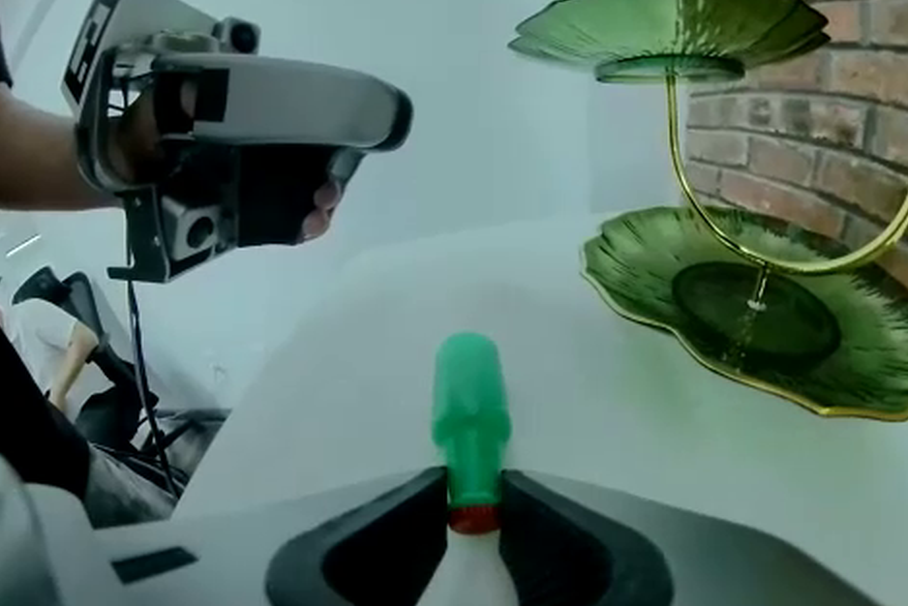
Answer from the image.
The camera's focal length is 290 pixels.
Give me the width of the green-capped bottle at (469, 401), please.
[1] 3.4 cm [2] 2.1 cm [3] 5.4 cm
1
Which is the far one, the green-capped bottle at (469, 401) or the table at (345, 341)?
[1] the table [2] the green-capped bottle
1
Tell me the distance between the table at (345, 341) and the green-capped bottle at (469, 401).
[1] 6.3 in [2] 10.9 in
1
